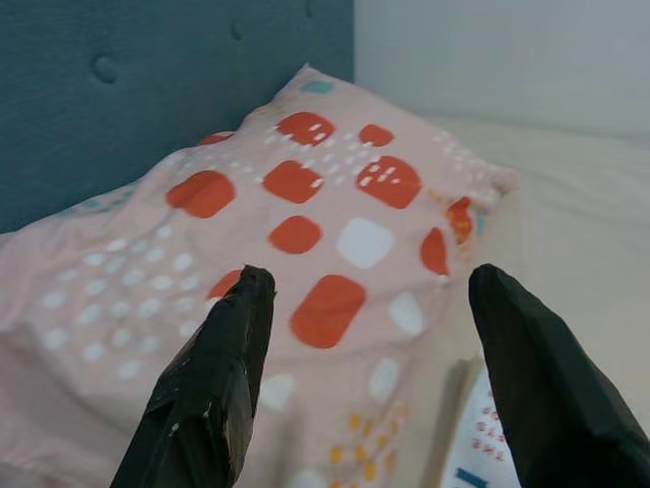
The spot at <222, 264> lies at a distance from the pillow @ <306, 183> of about 13 centimeters.
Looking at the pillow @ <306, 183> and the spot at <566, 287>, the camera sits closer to the pillow @ <306, 183>.
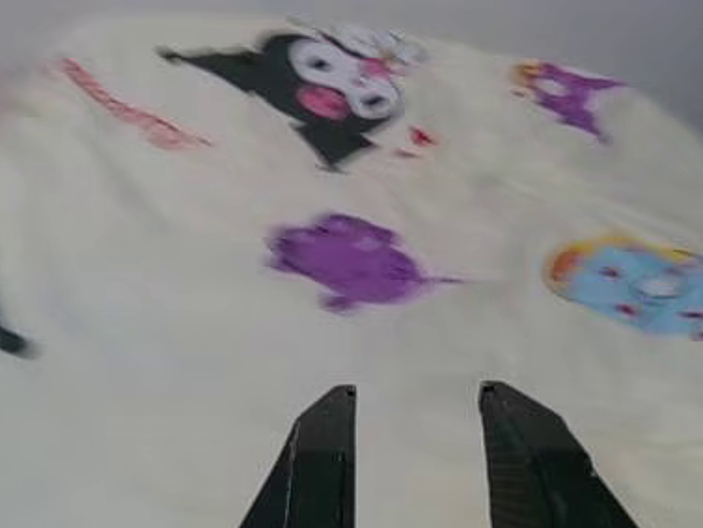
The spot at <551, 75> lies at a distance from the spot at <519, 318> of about 43 centimeters.
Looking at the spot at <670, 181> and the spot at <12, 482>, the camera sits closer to the spot at <12, 482>.
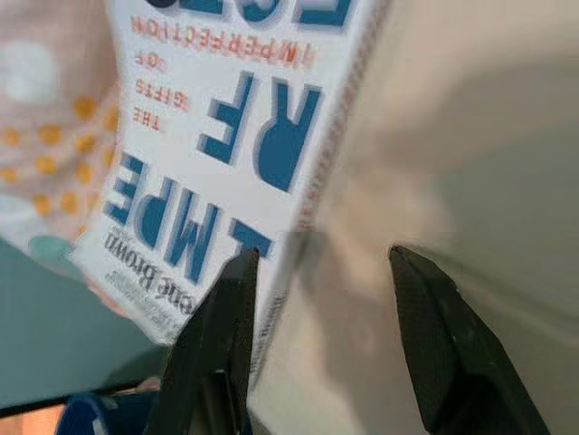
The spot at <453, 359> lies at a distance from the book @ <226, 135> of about 10 centimeters.
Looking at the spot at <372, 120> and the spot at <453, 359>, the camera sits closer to the spot at <453, 359>.
